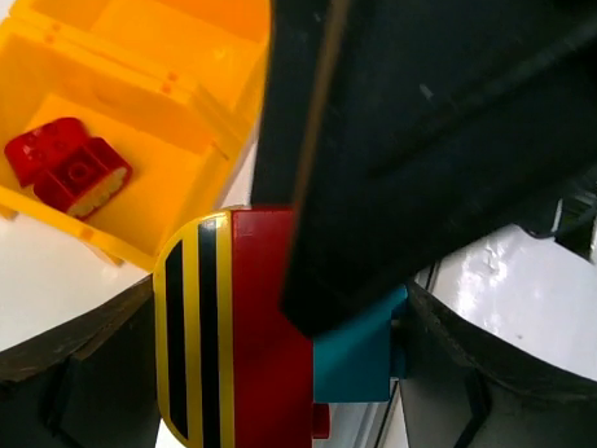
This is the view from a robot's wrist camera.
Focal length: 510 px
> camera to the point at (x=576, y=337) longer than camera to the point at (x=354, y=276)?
yep
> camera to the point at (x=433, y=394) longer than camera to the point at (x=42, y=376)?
yep
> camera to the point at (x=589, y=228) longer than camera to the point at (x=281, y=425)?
yep
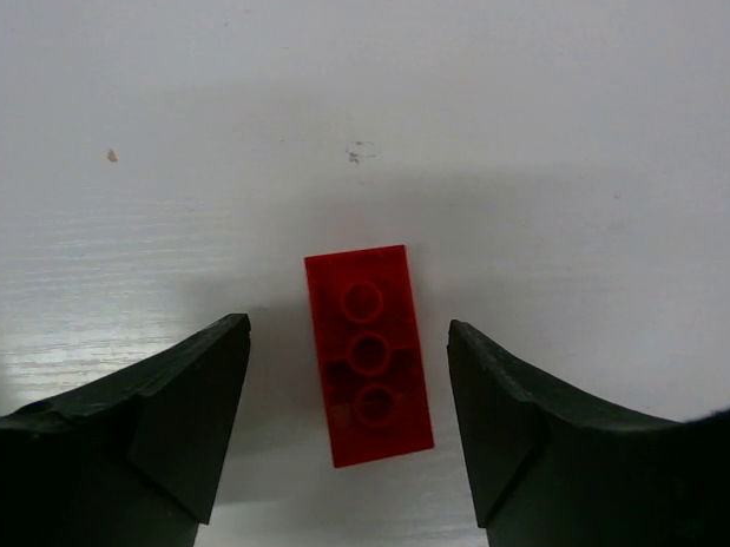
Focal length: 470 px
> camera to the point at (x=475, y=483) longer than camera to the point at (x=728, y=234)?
nope
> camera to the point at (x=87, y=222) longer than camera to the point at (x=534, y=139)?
nope
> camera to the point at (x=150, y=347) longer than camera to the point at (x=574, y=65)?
nope
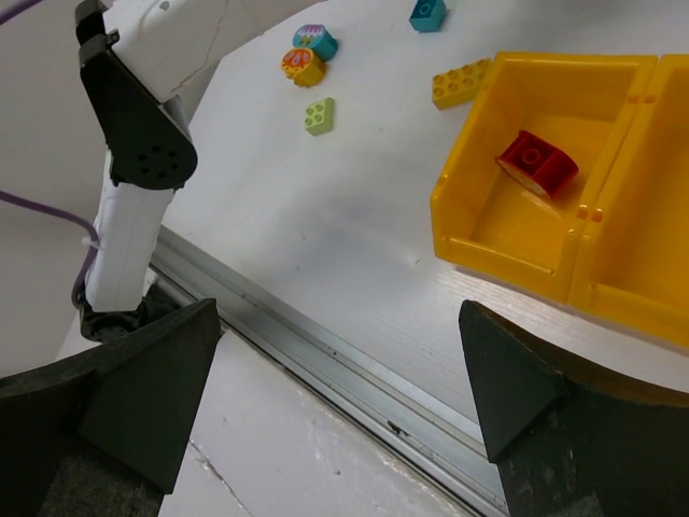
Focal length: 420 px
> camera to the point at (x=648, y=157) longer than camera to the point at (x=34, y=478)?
yep
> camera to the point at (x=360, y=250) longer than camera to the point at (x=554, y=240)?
yep
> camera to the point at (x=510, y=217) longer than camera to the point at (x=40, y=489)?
yep
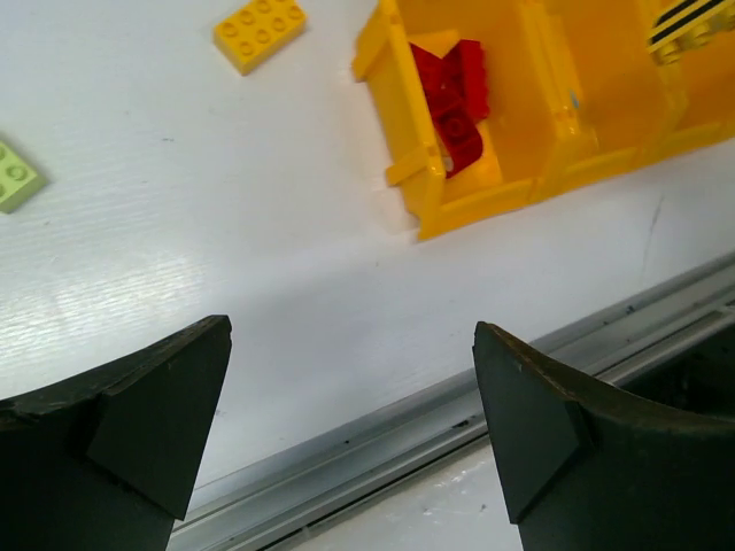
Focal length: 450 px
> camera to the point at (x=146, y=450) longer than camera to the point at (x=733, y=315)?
nope
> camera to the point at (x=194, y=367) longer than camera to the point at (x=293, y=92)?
nope
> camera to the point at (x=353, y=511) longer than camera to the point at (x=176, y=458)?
yep
